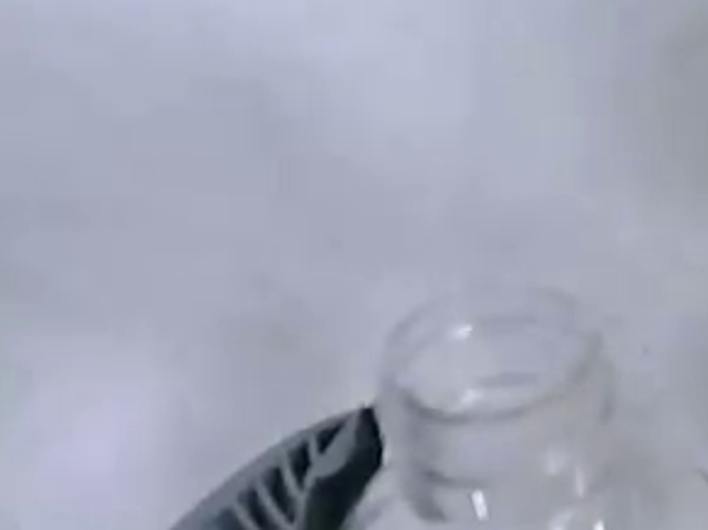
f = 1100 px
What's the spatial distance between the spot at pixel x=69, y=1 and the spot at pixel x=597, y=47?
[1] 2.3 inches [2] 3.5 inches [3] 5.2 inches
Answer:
1
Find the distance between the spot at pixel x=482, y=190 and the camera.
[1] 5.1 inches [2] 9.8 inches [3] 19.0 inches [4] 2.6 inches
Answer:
1
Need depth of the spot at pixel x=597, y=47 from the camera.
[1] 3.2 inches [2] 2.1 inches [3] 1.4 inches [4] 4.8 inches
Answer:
4
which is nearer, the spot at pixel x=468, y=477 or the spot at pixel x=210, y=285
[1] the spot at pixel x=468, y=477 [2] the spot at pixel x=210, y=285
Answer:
1
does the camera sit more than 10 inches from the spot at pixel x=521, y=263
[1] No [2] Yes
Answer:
1
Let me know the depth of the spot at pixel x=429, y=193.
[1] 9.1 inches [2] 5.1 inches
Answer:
2
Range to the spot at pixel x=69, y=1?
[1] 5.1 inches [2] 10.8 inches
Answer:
1
